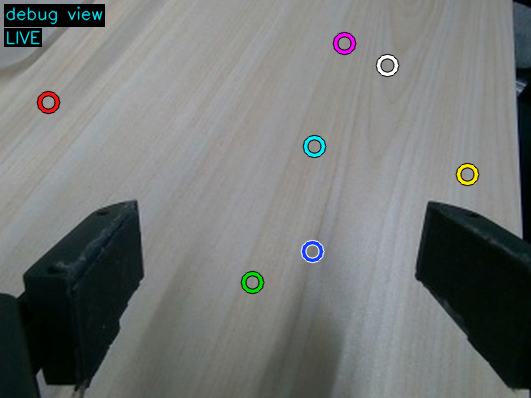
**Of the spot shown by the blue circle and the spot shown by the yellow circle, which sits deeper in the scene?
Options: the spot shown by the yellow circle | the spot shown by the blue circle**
the spot shown by the yellow circle

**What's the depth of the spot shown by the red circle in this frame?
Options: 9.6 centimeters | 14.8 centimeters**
14.8 centimeters

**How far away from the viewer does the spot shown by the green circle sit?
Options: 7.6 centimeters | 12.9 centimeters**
12.9 centimeters

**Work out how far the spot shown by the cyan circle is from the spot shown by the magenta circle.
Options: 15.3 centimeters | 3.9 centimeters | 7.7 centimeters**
7.7 centimeters

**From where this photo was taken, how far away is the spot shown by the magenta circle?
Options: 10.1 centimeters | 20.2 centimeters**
20.2 centimeters

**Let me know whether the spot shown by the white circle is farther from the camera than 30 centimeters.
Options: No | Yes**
No

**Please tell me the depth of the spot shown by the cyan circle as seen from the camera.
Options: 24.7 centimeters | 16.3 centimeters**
16.3 centimeters

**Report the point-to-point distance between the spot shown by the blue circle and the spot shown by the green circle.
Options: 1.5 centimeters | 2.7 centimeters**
2.7 centimeters

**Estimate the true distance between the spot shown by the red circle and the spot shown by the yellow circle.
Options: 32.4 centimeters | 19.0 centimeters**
19.0 centimeters

